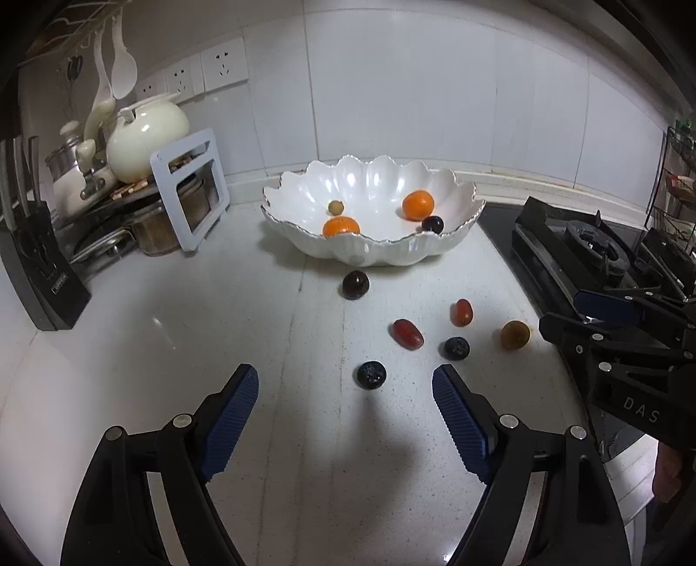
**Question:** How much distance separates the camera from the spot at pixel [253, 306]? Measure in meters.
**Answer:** 0.272 meters.

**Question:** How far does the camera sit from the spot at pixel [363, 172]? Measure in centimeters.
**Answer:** 42.4 centimeters.

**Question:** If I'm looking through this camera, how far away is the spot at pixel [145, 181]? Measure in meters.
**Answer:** 0.287 meters.

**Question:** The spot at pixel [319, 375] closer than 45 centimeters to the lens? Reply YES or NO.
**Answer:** YES.

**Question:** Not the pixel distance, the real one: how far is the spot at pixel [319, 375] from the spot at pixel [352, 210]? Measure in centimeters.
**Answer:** 27.2 centimeters.

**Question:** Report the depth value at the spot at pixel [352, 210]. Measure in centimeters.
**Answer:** 39.6 centimeters.

